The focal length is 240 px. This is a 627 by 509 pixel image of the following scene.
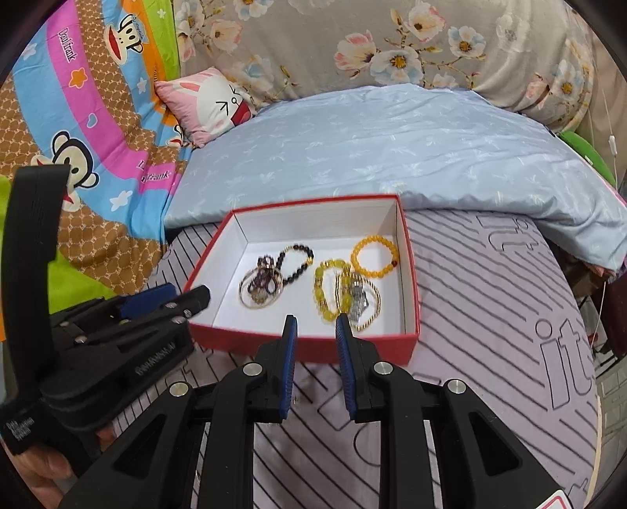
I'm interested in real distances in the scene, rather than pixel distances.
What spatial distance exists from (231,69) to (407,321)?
1185 millimetres

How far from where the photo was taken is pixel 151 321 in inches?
3.92

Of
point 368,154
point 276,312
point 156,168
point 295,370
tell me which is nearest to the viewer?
point 295,370

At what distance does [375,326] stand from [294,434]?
0.13m

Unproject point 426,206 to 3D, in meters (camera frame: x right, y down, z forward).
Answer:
(0.166, -0.084, 0.326)

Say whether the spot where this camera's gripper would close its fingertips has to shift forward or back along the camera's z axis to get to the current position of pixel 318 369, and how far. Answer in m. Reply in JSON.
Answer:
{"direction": "forward", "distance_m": 0.087}

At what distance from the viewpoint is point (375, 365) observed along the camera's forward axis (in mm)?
77

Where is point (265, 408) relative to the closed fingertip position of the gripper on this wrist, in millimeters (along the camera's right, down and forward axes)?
(-16, 8, -65)

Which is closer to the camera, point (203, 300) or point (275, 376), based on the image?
point (275, 376)

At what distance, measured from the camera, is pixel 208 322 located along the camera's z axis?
0.882ft

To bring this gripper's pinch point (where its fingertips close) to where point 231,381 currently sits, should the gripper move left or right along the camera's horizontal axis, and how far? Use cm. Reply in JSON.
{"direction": "left", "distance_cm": 2.8}

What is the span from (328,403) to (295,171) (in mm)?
383

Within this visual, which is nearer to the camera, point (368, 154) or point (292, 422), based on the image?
point (292, 422)

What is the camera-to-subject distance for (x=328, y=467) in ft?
0.49

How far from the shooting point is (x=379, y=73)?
0.76 metres

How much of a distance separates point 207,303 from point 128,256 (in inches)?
15.54

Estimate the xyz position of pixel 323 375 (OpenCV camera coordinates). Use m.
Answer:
(0.008, 0.105, 0.212)

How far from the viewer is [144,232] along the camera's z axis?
0.42 metres

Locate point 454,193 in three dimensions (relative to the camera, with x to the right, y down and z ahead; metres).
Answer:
(0.208, -0.105, 0.309)

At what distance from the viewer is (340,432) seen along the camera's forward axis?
17.2 centimetres

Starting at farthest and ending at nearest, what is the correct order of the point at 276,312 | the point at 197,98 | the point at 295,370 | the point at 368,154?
1. the point at 197,98
2. the point at 368,154
3. the point at 276,312
4. the point at 295,370

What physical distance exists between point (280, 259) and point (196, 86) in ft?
2.81

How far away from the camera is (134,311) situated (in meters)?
0.14

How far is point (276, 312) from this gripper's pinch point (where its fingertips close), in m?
0.15

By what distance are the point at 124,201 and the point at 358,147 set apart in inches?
21.10

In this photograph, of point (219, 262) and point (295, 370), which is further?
point (219, 262)

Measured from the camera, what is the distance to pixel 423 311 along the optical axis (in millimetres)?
231
